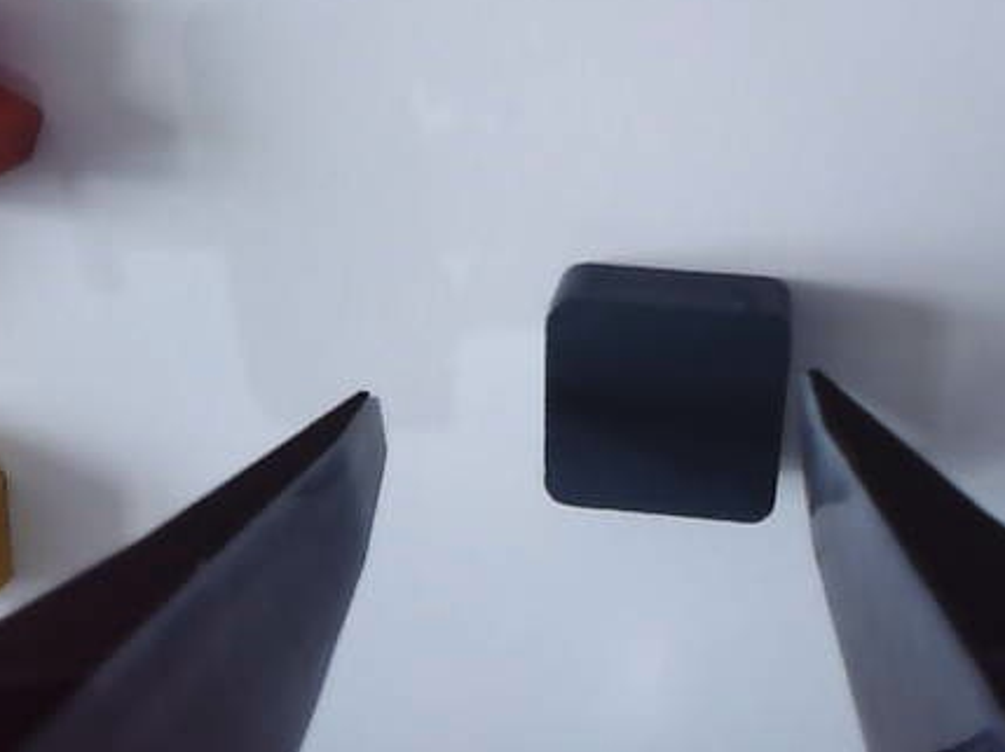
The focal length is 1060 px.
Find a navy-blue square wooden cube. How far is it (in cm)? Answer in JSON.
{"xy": [666, 361], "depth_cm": 13.7}
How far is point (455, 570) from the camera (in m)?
0.17
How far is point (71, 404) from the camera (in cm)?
16.5
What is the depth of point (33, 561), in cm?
17.7
